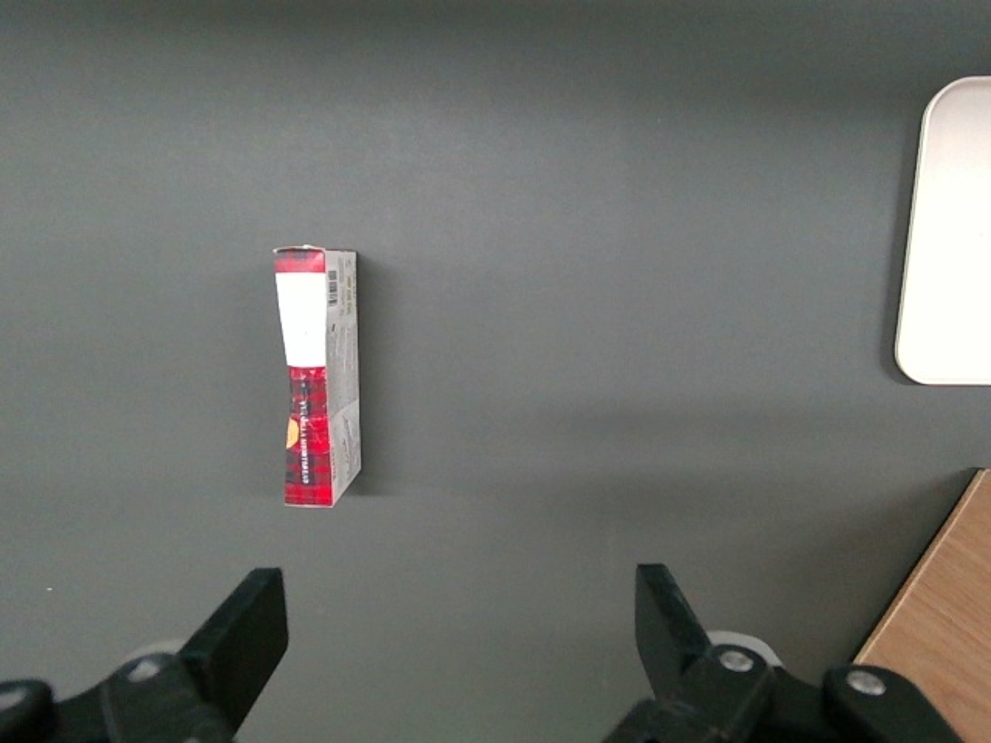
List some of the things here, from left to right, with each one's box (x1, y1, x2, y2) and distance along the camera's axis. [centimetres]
1. red and white box: [274, 245, 361, 506], 44.1 cm
2. white tray: [895, 77, 991, 384], 54.0 cm

